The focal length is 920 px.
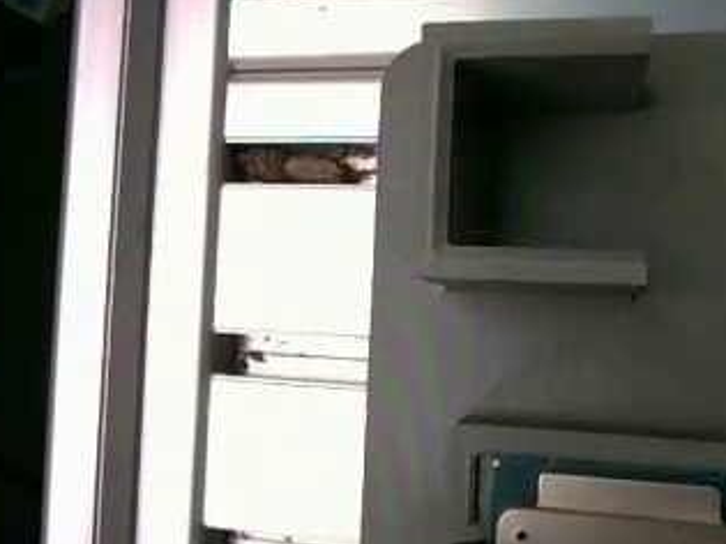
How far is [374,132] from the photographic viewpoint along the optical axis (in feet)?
0.596

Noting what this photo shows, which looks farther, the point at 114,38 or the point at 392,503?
the point at 114,38

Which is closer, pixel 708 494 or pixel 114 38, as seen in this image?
pixel 708 494

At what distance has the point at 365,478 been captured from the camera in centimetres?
16.3

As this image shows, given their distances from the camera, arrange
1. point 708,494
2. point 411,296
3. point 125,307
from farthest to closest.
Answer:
point 125,307, point 411,296, point 708,494

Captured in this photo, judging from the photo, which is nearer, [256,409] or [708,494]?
[708,494]

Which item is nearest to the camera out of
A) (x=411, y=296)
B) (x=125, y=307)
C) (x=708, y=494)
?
(x=708, y=494)

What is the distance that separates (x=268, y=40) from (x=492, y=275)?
0.081 metres

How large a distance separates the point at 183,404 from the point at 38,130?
0.920 meters

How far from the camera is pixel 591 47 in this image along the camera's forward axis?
0.130 metres

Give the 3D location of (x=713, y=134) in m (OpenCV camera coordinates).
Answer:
(0.061, -0.024, 0.159)

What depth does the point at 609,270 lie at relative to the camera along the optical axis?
13.5cm

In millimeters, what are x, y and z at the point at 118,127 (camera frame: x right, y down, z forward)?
(-52, -31, 192)

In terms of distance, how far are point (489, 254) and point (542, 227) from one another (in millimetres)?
34

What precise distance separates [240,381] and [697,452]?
87 mm

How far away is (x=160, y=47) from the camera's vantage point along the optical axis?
0.639 ft

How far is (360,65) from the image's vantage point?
183 millimetres

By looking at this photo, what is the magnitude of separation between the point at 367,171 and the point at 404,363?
0.129 feet

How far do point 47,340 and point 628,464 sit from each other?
93.8cm

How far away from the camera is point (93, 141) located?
0.633ft

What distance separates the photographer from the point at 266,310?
185mm

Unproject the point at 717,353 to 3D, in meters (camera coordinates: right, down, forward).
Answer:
(0.060, 0.014, 0.157)

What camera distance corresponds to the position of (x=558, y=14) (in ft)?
0.570
